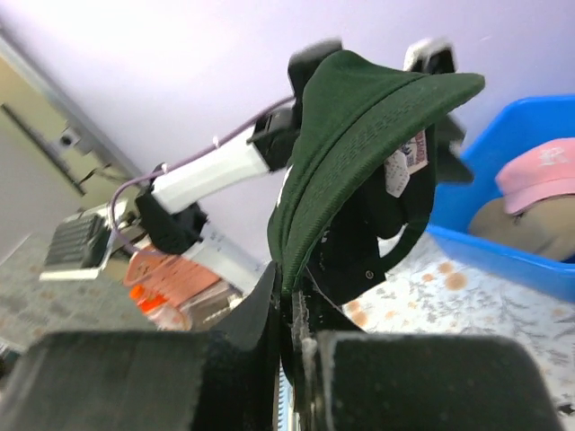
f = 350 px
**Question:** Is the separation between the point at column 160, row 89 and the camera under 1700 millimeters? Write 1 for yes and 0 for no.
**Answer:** 1

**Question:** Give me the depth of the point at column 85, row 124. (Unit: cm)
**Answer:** 81.3 centimeters.

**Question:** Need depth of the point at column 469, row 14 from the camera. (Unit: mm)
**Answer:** 675 millimeters.

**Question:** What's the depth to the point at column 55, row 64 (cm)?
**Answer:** 74.4 centimeters.

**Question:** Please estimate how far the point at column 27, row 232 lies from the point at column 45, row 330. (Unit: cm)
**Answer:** 64.2 centimeters.

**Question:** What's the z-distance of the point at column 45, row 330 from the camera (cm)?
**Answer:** 202.4 centimeters.

